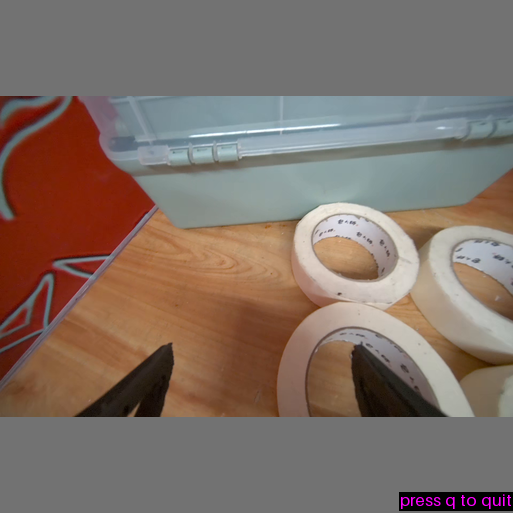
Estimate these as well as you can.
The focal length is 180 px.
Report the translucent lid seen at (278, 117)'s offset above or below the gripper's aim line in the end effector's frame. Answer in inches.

up 4.4 in

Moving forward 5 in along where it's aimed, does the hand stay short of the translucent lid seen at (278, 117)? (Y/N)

N

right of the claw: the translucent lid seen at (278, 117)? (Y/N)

Y

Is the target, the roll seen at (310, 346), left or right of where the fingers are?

right

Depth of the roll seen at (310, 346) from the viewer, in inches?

approximately 5.2 in

